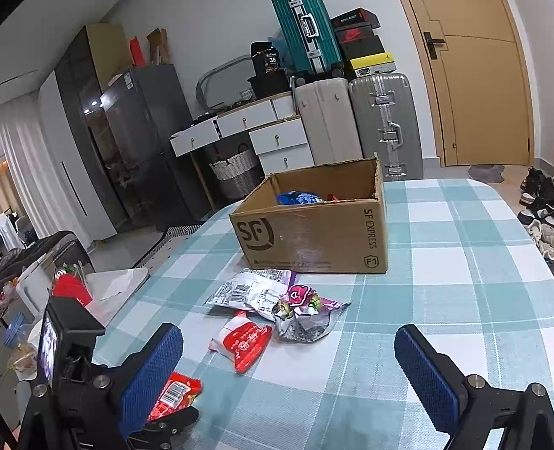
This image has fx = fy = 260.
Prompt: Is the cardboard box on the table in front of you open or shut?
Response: The cardboard box is open at the top.

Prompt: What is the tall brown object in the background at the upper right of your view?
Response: A door

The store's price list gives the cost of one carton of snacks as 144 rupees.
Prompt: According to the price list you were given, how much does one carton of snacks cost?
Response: One carton of snacks costs 144 rupees.

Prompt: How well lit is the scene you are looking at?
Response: The room is brightly and fairly evenly lit.

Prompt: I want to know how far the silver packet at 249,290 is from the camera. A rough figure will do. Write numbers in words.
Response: Thirty-one centimetres

